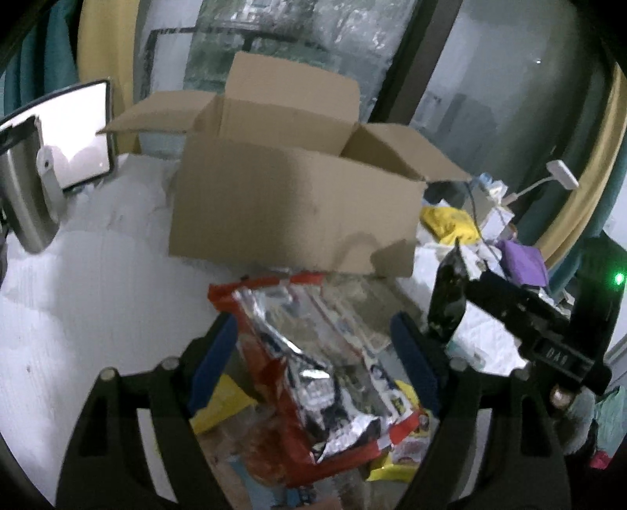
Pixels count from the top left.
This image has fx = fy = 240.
Prompt: Where along the depth axis is the spot at (138,184), counting from the camera?
Response: 27.8 cm

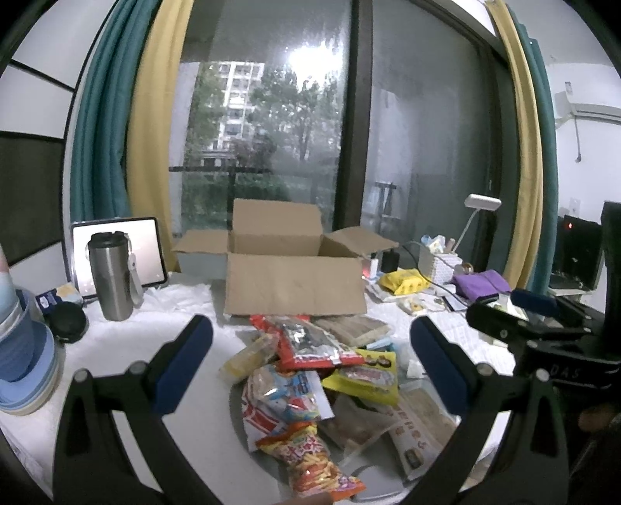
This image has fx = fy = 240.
Prompt: Where along the depth axis is the spot at (442,377), counting from the camera?
Response: 7.2 cm

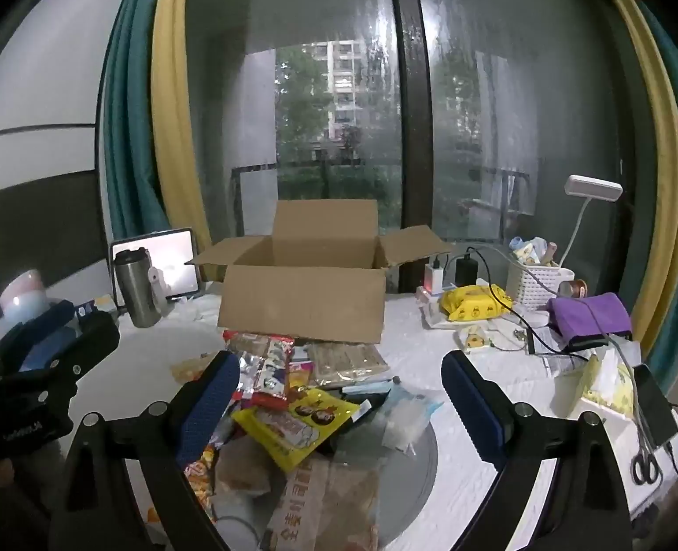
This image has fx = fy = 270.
Prompt: Where along the depth axis is the spot at (537,342), counting from the camera?
Response: 37.7 cm

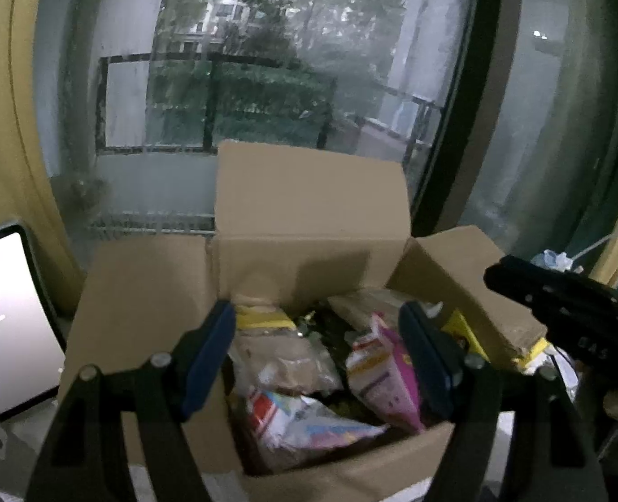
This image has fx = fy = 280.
Prompt: Where along the depth axis is the spot at (320,170), counting from the camera?
Response: 32.9 cm

